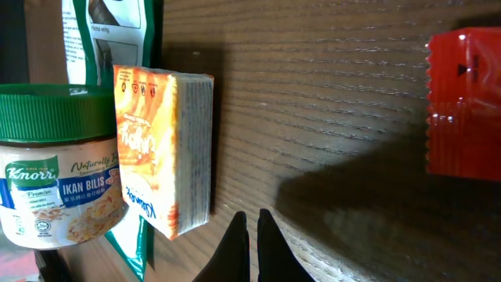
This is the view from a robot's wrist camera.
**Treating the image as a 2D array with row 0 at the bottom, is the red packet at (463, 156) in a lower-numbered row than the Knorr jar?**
no

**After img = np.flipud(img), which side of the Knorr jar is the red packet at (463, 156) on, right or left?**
right

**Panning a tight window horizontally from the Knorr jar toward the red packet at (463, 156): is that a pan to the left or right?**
right

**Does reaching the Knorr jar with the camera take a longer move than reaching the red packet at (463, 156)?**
yes

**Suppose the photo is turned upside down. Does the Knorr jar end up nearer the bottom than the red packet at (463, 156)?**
no

